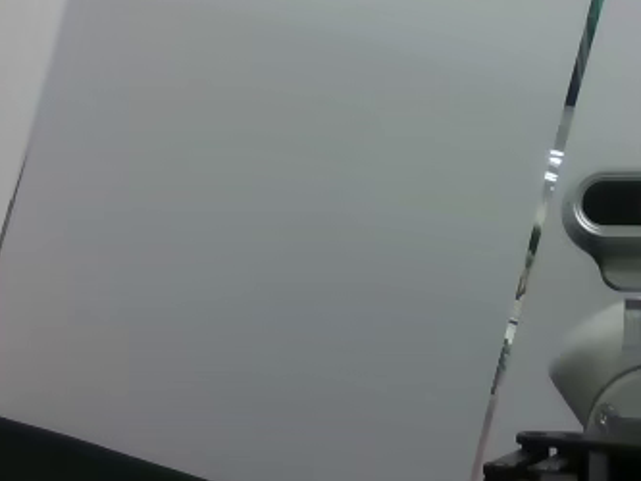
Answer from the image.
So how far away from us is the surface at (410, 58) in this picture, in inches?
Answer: Approx. 34.7 inches
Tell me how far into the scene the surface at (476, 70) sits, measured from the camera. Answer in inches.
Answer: Approx. 34.5 inches
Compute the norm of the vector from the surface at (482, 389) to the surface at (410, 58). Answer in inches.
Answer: Approx. 10.0 inches
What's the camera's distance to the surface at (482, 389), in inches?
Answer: Approx. 34.5 inches
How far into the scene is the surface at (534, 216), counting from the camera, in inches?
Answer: Approx. 34.3 inches
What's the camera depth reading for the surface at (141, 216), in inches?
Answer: Approx. 35.8 inches
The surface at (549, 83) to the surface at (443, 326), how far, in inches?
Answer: Approx. 7.8 inches
